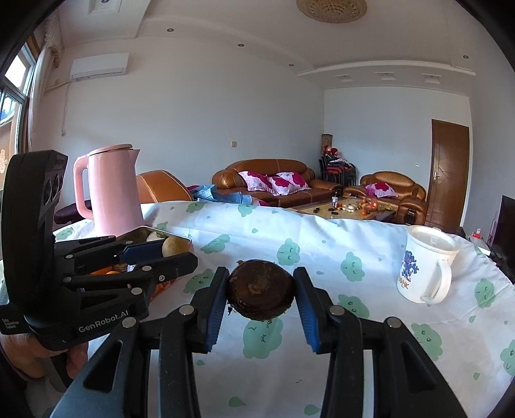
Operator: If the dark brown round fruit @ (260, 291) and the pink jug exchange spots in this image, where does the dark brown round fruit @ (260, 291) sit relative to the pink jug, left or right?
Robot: left
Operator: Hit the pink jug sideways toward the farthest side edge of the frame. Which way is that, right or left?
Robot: right
